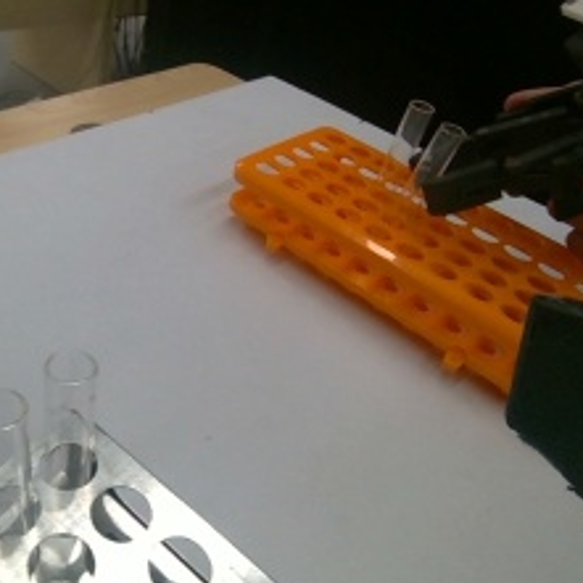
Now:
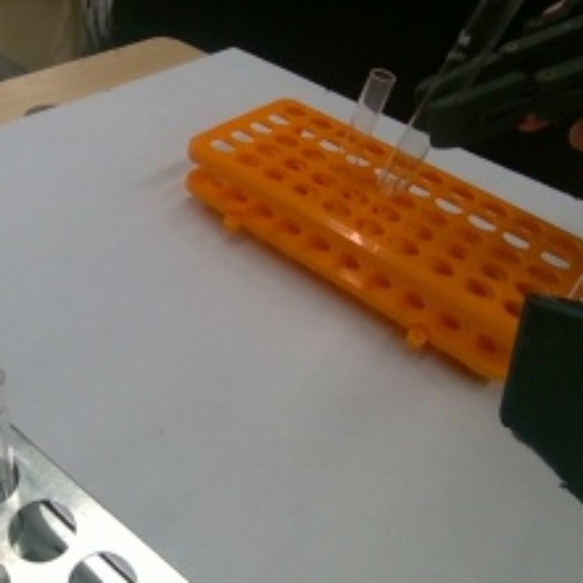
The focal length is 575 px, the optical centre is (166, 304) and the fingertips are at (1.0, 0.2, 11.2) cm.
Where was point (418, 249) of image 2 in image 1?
[456, 274]
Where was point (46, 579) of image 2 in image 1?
[127, 556]
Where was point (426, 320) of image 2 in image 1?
[462, 344]
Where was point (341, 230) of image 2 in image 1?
[381, 254]
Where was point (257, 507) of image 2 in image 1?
[303, 513]
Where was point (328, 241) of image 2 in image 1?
[367, 263]
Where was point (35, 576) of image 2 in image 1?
[117, 554]
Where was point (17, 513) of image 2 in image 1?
[97, 496]
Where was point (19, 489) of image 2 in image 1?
[98, 475]
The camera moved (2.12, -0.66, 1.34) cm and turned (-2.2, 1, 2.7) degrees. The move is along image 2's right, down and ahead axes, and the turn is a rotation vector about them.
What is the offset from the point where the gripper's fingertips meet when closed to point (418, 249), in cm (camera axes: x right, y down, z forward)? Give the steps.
Match in image 1: (456, 274)
Lens distortion: small, but the shift is too small to rely on once the turn is undone
Estimated depth: about 32.7 cm
Right of the camera = (x - centre x) * depth / focal length = (418 - 166) * 32.7 / 575 = 14.3 cm
Down from the camera = (y - centre y) * depth / focal length = (249 - 304) * 32.7 / 575 = -3.1 cm
Offset = (right, down, depth) - fingertips = (14.3, -3.1, 32.7) - (1.0, 0.2, 11.2) = (13.3, -3.3, 21.5) cm
Would the fingertips close on that exact spot? no
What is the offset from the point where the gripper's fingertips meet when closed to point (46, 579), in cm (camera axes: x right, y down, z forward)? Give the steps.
Match in image 1: (127, 556)
Lens distortion: small
Without the rotation = (127, 556) rotated by (2.2, -1, -2.7) degrees = (129, 532)
Shift in x = 129 - 46 = 83 px
Pixels from centre = 129 - 166 = -37 px
Depth = (focal length * move right - pixels from centre * move ahead) / shift = (575 * 2.12 - (-37) * 1.34) / 83 = (1219 - (-49.58)) / 83 = 1268.58 / 83 = 15.3 cm
Right of the camera = (x - centre x) * depth / focal length = (46 - 166) * 15.3 / 575 = -3.2 cm
Down from the camera = (y - centre y) * depth / focal length = (579 - 304) * 15.3 / 575 = 7.3 cm
Offset = (right, down, depth) - fingertips = (-3.2, 7.3, 15.3) - (1.0, 0.2, 11.2) = (-4.2, 7.1, 4.1) cm
Would the fingertips close on that exact spot? no
